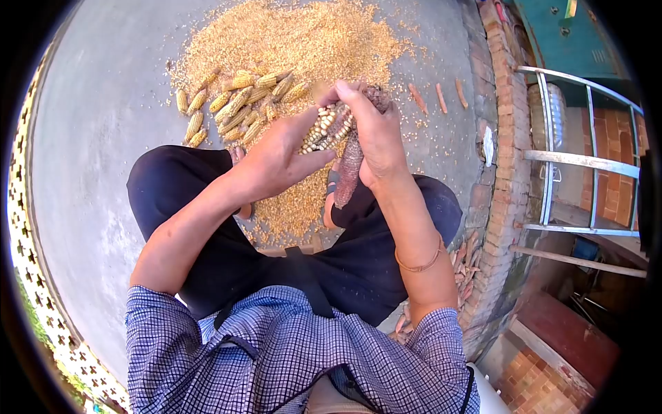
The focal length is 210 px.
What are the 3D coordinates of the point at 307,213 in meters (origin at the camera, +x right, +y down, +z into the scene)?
(-0.085, 0.031, 0.750)

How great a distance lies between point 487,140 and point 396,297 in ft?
3.03

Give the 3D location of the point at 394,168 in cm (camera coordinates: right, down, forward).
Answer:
(6.2, -3.6, 20.0)

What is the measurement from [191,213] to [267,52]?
671 millimetres

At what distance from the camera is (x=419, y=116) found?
28.86 inches

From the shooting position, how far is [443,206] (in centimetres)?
28.9

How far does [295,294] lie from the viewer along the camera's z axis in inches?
13.46

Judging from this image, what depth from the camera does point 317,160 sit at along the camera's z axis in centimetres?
22.8

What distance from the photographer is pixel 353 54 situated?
608mm

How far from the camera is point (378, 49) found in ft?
2.12

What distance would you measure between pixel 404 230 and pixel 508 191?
3.057ft

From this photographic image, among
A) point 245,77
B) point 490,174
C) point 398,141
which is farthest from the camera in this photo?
point 490,174

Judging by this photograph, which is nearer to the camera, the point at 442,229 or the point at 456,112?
the point at 442,229

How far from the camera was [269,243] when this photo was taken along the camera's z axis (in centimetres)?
74.7

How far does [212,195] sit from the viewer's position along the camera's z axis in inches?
7.62

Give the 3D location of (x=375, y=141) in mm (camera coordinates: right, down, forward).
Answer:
(41, -59, 189)

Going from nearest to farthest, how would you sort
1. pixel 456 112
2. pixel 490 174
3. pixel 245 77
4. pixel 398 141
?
pixel 398 141 → pixel 245 77 → pixel 456 112 → pixel 490 174

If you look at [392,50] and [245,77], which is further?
[392,50]

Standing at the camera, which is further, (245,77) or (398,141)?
(245,77)

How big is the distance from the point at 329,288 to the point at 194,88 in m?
0.78

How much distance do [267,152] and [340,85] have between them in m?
0.10

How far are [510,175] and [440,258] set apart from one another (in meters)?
0.90

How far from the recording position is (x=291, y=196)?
721 millimetres
